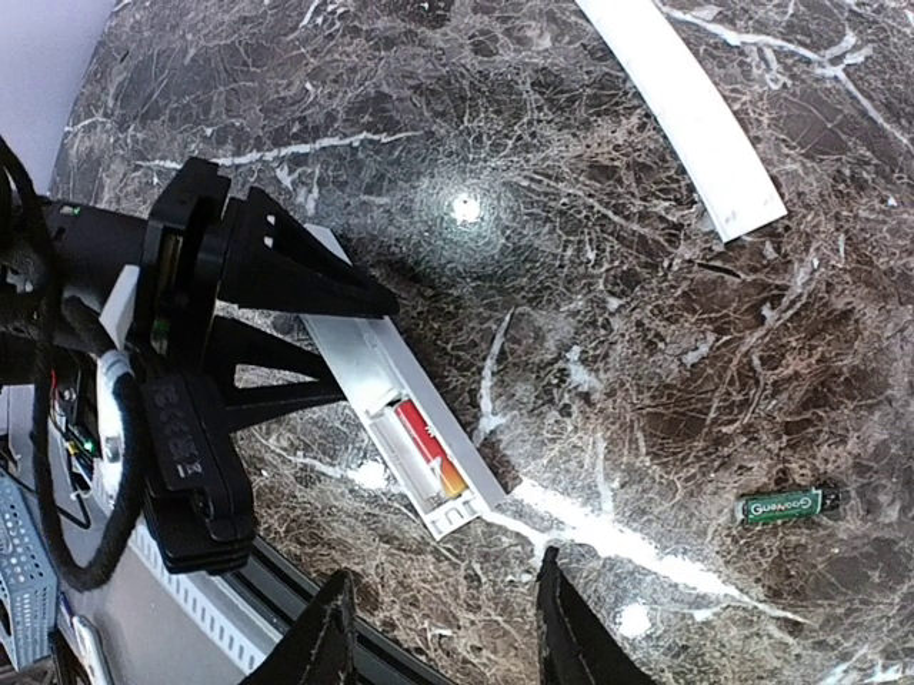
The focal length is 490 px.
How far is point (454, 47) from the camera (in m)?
0.208
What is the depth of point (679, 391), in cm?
16.8
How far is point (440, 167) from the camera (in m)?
0.212
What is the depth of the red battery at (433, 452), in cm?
19.8
